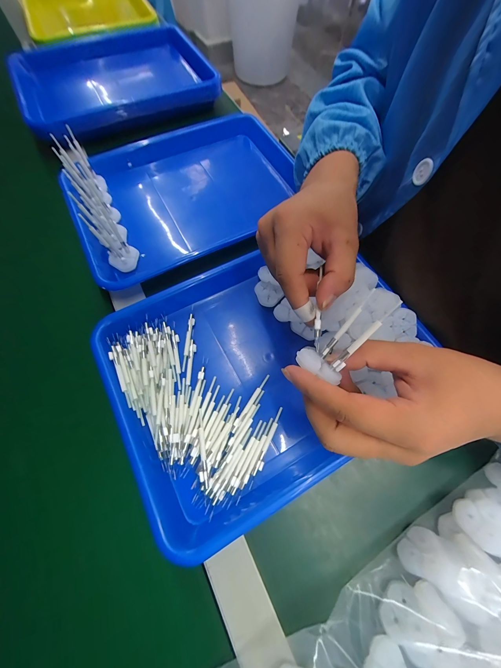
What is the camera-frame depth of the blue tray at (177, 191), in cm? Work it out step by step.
Edge pixels: (78, 236), (288, 153)
Real size across the view ≈ 34.8 cm
Apparent size = √((288 - 78)² + (236 - 153)²) = 226 px
Focal length ≈ 240 px
Depth = focal length × real size / apparent size = 240 × 34.8 / 226 = 37.0 cm
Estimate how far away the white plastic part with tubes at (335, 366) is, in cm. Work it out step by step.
Edge pixels: (375, 288), (310, 372)
Real size across the view ≈ 8.0 cm
Apparent size = √((375 - 310)² + (372 - 288)²) = 106 px
Depth = focal length × real size / apparent size = 240 × 8.0 / 106 = 18.1 cm
